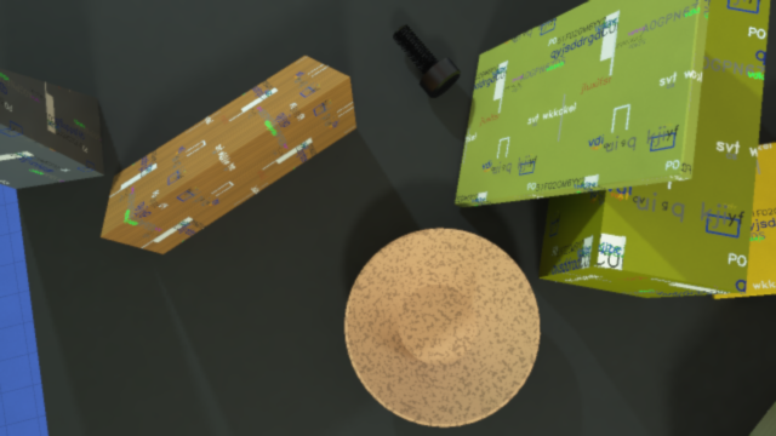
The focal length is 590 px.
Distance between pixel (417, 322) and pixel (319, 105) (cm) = 10.8
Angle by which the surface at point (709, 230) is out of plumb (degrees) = 90
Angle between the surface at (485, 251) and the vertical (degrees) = 46
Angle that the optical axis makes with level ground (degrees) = 81
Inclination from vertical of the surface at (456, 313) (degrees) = 90
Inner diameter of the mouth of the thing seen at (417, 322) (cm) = 8.1
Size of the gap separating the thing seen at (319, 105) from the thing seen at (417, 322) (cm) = 5.8
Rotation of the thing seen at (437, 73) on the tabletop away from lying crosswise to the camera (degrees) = 51
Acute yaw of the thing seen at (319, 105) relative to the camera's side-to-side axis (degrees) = 35
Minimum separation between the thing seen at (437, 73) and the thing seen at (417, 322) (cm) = 6.7
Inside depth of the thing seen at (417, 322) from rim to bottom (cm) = 2.1
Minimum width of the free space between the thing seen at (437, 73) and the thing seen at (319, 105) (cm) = 3.6
